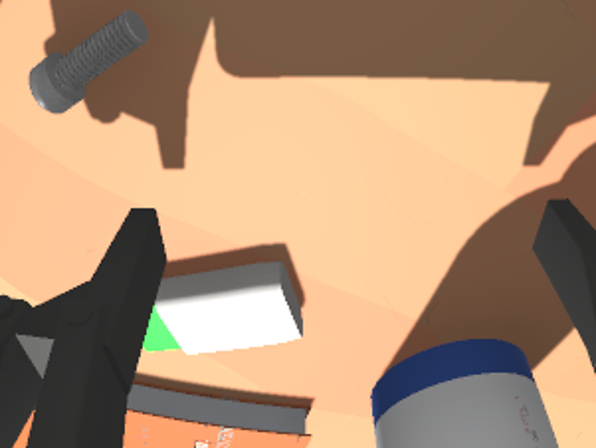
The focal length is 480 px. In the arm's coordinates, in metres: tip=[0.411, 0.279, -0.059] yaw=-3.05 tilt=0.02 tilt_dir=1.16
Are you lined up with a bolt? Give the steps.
Bolt: pixel (84, 62)
Spot straight below the gripper: (351, 180)
Offset right in the image: about -0.056 m
Offset up in the image: about 0.035 m
Image right, in the arm's axes = (cos(yaw), sin(yaw)) = (cos(-3.05), sin(-3.05)) = (-0.996, -0.091)
Image up, in the arm's axes = (-sin(yaw), cos(yaw)) = (0.091, -0.996)
Move = offset right * image right + offset up * image up = -0.056 * (-0.996, -0.091) + 0.035 * (0.091, -0.996) = (0.059, -0.030) m
Target = tip + move = (0.411, 0.279) + (0.059, -0.030) = (0.470, 0.249) m
Length of the move = sqrt(0.059^2 + (-0.030)^2) = 0.066 m
Lined up (within 0.02 m)? 0.066 >= 0.02, so no
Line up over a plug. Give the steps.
Plug: pixel (224, 310)
Spot straight below the gripper: (351, 180)
Offset right in the image: about -0.032 m
Offset up in the image: about -0.033 m
Image right, in the arm's axes = (cos(yaw), sin(yaw)) = (cos(-3.05), sin(-3.05)) = (-0.996, -0.091)
Image up, in the arm's axes = (-sin(yaw), cos(yaw)) = (0.091, -0.996)
Move = offset right * image right + offset up * image up = -0.032 * (-0.996, -0.091) + (-0.033) * (0.091, -0.996) = (0.029, 0.036) m
Target = tip + move = (0.411, 0.279) + (0.029, 0.036) = (0.440, 0.315) m
Length of the move = sqrt(0.029^2 + 0.036^2) = 0.046 m
Lined up to begin with (within 0.02 m)? 0.046 >= 0.02, so no
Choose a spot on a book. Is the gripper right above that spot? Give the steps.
Book: pixel (163, 433)
Spot straight below the gripper: (351, 180)
Offset right in the image: about -0.066 m
Offset up in the image: about -0.108 m
Image right, in the arm's axes = (cos(yaw), sin(yaw)) = (cos(-3.05), sin(-3.05)) = (-0.996, -0.091)
Image up, in the arm's axes = (-sin(yaw), cos(yaw)) = (0.091, -0.996)
Move = offset right * image right + offset up * image up = -0.066 * (-0.996, -0.091) + (-0.108) * (0.091, -0.996) = (0.056, 0.114) m
Target = tip + move = (0.411, 0.279) + (0.056, 0.114) = (0.467, 0.393) m
Length of the move = sqrt(0.056^2 + 0.114^2) = 0.127 m
Lined up (within 0.02 m)? 0.127 >= 0.02, so no
